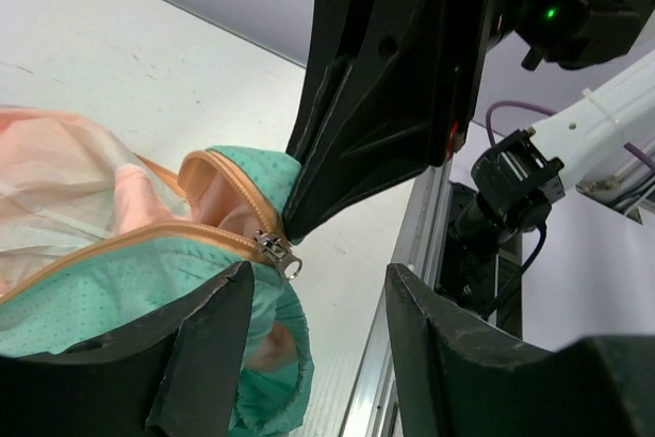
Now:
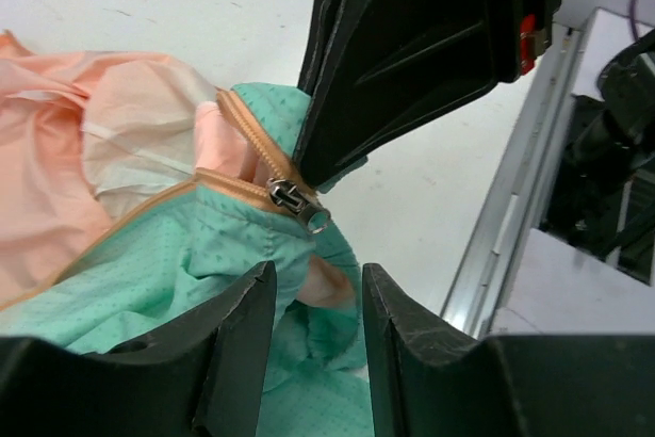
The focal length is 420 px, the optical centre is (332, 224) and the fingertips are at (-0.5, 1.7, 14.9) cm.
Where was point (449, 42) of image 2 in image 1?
[406, 133]
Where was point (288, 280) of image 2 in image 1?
[258, 327]
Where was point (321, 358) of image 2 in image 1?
[252, 423]
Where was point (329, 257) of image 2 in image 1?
[279, 309]
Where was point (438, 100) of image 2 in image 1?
[385, 176]
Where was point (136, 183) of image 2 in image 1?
[43, 244]
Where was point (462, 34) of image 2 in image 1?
[415, 129]
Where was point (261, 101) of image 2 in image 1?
[252, 163]
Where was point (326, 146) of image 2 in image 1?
[311, 206]
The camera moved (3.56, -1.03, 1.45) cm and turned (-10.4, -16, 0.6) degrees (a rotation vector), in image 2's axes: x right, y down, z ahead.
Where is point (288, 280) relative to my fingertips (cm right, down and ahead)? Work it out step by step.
Match in image 1: (258, 327)
Lens distortion: small
With the camera's turn undone = (258, 327) rotated by (10.4, 16, -0.6) degrees = (378, 248)
Parallax in x = 378 - 288 = 90 px
Pixels from centre = 378 - 332 = 46 px
Depth = (focal length · move right - pixels from centre · move ahead) / parallax = (420 · 3.56 - 46 · 1.45) / 90 = (1495.2 - 66.7) / 90 = 1428.5 / 90 = 15.9 cm
Right of the camera = (x - centre x) · depth / focal length = (288 - 332) · 15.9 / 420 = -1.7 cm
Down from the camera = (y - centre y) · depth / focal length = (280 - 224) · 15.9 / 420 = 2.1 cm
From the fingertips = (right, down, depth) - fingertips = (-1.7, 2.1, 15.9) - (-0.5, 1.7, 14.9) = (-1.2, 0.4, 1.0) cm
Between the fingers? maybe
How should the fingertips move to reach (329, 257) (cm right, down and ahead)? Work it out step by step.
Match in image 1: (279, 309)
Lens distortion: small
With the camera's turn undone = (279, 309) rotated by (10.4, 16, -0.6) degrees = (398, 231)
Parallax in x = 398 - 329 = 69 px
Pixels from centre = 398 - 332 = 66 px
Depth = (focal length · move right - pixels from centre · move ahead) / parallax = (420 · 3.56 - 66 · 1.45) / 69 = (1495.2 - 95.7) / 69 = 1399.5 / 69 = 20.3 cm
Right of the camera = (x - centre x) · depth / focal length = (329 - 332) · 20.3 / 420 = -0.1 cm
Down from the camera = (y - centre y) · depth / focal length = (257 - 224) · 20.3 / 420 = 1.6 cm
From the fingertips = (right, down, depth) - fingertips = (-0.1, 1.6, 20.3) - (-0.5, 1.7, 14.9) = (0.4, -0.1, 5.4) cm
Between the fingers? no
